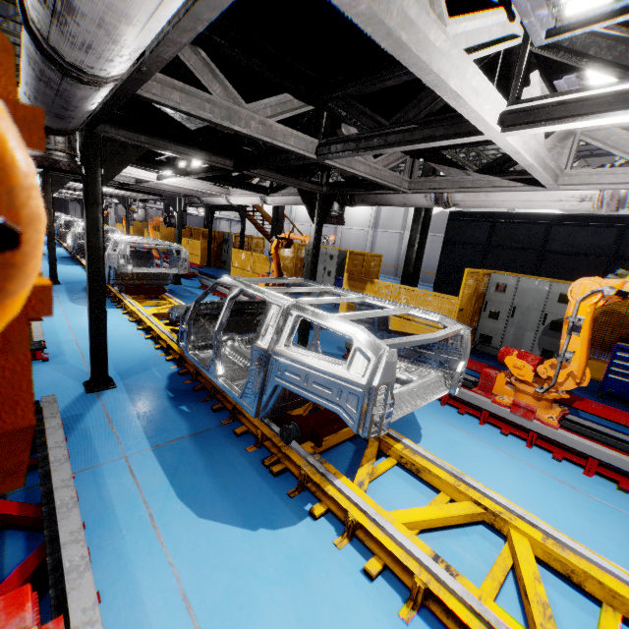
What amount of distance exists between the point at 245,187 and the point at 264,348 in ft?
18.2

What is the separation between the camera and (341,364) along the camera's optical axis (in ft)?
8.27

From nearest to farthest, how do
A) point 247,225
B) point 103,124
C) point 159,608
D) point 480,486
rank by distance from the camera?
point 159,608, point 480,486, point 103,124, point 247,225

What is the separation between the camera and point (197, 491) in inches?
119

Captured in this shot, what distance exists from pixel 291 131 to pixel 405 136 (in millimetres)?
1243

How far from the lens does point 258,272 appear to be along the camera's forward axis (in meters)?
14.8

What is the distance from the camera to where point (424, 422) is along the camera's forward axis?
479 centimetres

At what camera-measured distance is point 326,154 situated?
357cm

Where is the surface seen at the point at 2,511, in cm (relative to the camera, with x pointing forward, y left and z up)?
(241, 239, -151)

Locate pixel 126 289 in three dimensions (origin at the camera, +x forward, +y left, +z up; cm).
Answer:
(912, 546, 73)

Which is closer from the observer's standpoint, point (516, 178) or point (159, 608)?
point (159, 608)

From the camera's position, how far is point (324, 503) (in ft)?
9.75

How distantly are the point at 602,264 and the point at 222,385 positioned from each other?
13337 millimetres

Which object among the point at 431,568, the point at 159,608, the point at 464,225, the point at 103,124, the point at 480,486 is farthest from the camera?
the point at 464,225

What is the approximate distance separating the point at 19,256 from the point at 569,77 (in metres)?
3.36

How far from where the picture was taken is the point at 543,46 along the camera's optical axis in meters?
2.10

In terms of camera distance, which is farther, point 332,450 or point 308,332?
point 308,332

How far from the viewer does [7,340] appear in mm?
230

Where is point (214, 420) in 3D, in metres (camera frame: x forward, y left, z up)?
(4.17, 1.32, -1.40)

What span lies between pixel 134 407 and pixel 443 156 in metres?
5.61

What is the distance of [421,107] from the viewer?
277cm

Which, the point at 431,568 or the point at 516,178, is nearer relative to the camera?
the point at 431,568

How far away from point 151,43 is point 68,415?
4.06m
